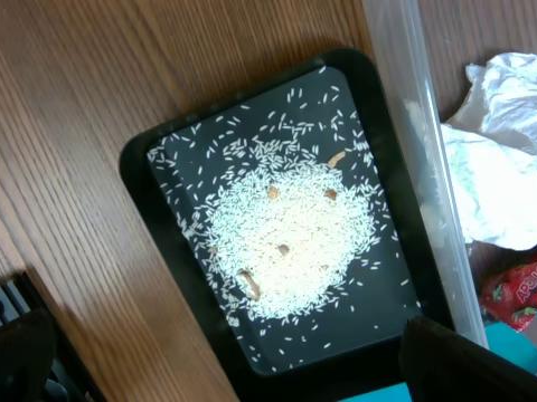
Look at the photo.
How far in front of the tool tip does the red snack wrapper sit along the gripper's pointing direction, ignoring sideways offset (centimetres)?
About 15.0cm.
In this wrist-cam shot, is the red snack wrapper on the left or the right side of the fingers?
The answer is right.
